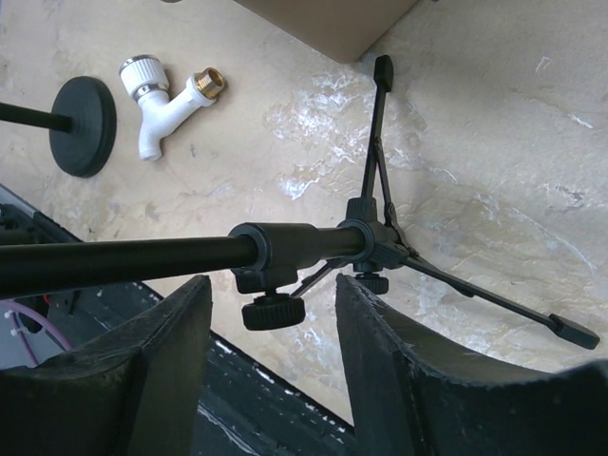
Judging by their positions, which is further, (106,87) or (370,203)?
(106,87)

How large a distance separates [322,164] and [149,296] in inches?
8.55

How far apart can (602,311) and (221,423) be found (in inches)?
11.01

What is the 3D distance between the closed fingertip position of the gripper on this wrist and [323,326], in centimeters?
16.0

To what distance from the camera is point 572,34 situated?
8.87 inches

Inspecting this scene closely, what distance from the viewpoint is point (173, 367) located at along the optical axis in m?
0.09

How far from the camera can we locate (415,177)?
266 millimetres

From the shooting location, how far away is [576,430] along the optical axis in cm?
3.7

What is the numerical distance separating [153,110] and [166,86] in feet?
0.09

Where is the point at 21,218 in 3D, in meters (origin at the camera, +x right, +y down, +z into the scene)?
(-0.362, -0.013, 0.500)

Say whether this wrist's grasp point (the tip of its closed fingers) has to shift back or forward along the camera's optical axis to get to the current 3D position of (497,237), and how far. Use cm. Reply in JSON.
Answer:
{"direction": "forward", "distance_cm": 9.6}

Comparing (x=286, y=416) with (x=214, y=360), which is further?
(x=214, y=360)

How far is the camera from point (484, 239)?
24.7 centimetres

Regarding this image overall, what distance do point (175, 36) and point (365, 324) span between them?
363 millimetres

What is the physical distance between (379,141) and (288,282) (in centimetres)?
14.7

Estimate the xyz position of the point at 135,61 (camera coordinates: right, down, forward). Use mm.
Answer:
(-147, -145, 350)

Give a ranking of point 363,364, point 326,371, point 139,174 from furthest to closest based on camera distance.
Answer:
point 139,174 → point 326,371 → point 363,364

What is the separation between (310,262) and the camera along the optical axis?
15.9 cm

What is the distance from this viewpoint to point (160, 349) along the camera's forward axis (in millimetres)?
82

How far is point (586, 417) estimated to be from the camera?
0.116ft

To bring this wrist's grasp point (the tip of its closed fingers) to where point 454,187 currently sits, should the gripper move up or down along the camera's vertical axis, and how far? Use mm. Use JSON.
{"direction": "up", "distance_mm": 52}

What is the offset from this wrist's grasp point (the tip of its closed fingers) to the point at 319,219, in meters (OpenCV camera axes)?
(0.023, -0.034, 0.153)

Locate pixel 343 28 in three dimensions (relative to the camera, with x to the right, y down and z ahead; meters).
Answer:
(0.022, -0.112, 0.234)

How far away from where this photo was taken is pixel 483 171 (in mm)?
247

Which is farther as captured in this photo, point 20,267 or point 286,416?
point 286,416

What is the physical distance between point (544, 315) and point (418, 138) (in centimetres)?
12.4

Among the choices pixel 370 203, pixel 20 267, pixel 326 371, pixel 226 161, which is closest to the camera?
pixel 20 267
